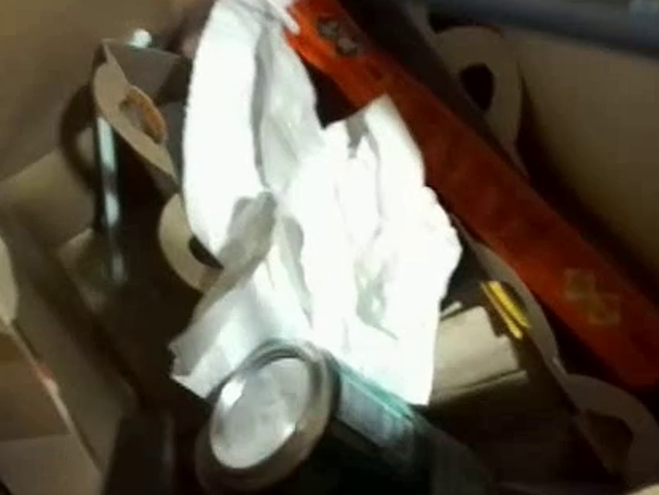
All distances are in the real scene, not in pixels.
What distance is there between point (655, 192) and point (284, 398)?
0.134m

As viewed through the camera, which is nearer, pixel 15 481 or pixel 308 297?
pixel 308 297

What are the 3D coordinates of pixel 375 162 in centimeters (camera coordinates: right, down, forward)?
(1.6, -3.0, 42.8)

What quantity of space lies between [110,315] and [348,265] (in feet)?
0.581

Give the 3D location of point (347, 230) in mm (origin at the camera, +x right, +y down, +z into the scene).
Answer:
(6, -6, 416)

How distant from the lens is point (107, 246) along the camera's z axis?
55.4cm

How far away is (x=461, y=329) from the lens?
0.436 m

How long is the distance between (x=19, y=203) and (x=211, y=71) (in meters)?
0.164

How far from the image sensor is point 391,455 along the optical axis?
388 millimetres

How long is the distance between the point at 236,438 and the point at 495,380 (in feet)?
0.369

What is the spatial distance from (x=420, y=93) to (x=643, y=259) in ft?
0.343

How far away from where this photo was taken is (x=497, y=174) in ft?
1.466

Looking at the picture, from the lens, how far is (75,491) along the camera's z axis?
0.578 metres

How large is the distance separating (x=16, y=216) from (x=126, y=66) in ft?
0.361

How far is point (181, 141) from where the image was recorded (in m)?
0.449

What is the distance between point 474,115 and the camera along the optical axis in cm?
45.7

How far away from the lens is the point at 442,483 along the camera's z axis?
1.331ft

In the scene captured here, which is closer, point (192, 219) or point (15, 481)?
point (192, 219)

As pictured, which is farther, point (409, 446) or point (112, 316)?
point (112, 316)

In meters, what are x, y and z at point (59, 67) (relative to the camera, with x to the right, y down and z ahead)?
(-0.109, -0.072, 0.473)

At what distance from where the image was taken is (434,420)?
45.0 cm
